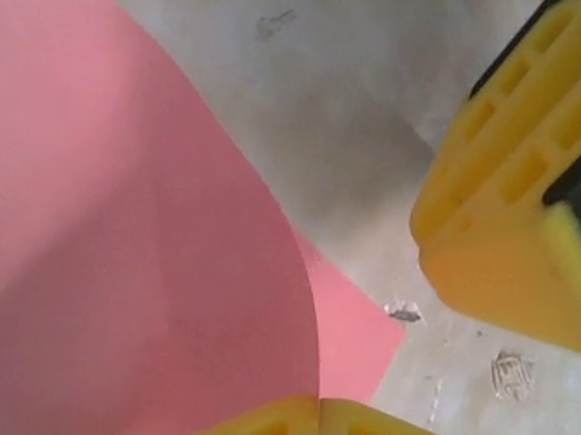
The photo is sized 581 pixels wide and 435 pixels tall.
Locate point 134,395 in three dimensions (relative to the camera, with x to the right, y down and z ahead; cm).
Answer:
(-3.0, 3.5, 13.7)

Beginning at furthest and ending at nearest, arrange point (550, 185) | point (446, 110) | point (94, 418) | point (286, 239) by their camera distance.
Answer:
1. point (446, 110)
2. point (286, 239)
3. point (94, 418)
4. point (550, 185)

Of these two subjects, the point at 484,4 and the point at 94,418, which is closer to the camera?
the point at 94,418

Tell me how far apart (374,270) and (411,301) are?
1.4 centimetres

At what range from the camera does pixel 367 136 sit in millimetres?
177

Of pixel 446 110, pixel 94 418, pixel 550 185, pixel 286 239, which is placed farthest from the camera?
pixel 446 110

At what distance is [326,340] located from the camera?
0.530 ft

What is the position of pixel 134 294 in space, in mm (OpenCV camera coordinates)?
(-31, 15, 140)

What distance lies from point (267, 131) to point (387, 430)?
3.65 inches

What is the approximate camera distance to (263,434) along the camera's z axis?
8.3 cm

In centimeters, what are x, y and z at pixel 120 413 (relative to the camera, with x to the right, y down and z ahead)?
(-3.3, 3.8, 13.5)

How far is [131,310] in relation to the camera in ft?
0.46

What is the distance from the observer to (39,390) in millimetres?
128

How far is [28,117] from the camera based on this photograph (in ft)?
0.44

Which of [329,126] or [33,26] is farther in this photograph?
[329,126]

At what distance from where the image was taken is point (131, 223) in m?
0.14

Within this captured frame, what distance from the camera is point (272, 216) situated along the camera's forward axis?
15.9 centimetres

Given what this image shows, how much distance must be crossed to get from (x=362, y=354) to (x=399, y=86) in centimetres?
7.2

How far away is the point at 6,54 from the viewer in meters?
0.13

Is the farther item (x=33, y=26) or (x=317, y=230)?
(x=317, y=230)

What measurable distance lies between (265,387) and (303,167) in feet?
0.17

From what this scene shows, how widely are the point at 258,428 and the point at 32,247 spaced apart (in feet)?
0.22

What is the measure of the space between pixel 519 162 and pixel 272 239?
0.06 m
